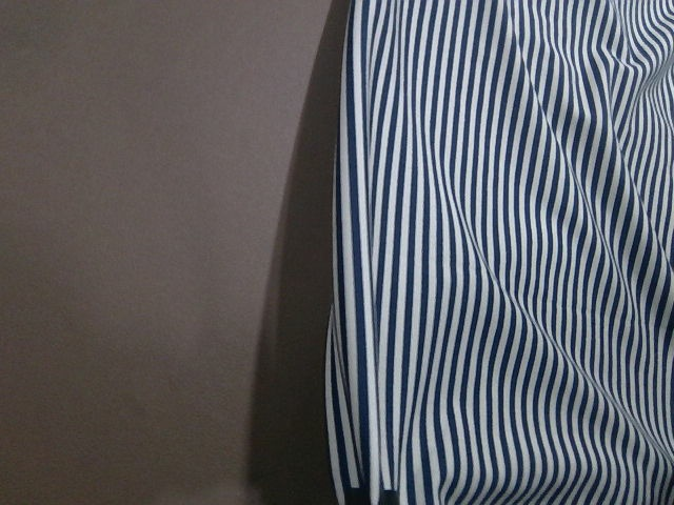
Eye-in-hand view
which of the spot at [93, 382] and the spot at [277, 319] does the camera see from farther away spot at [277, 319]
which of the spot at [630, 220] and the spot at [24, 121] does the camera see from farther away spot at [630, 220]
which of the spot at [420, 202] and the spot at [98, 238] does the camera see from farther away spot at [420, 202]
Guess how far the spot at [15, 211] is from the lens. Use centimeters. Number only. 15.3
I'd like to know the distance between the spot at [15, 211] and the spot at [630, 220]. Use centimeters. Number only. 27.9
